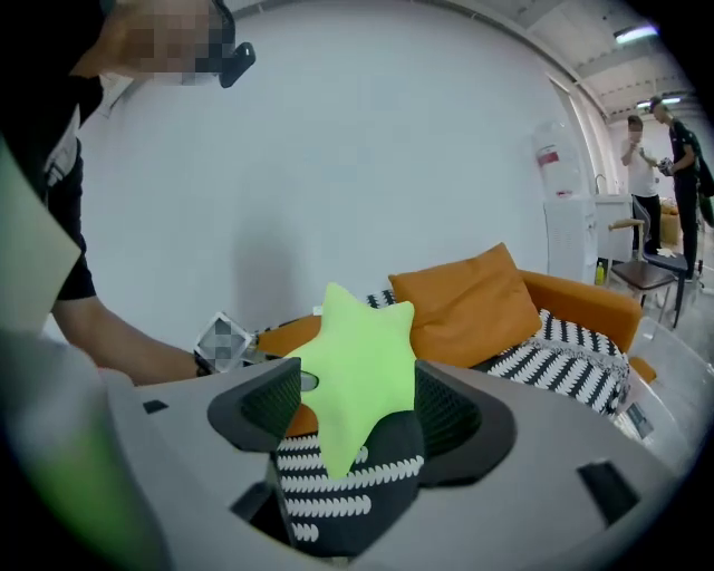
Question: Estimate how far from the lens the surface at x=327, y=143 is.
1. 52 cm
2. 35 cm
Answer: 1

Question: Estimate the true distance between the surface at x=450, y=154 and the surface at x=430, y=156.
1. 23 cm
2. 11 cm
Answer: 2

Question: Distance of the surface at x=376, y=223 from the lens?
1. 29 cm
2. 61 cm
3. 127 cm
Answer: 2

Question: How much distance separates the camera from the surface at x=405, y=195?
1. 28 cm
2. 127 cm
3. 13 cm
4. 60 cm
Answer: 4

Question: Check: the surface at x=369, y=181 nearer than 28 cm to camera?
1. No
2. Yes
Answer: 1

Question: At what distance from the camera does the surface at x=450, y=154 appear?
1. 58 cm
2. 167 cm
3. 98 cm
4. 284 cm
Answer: 1

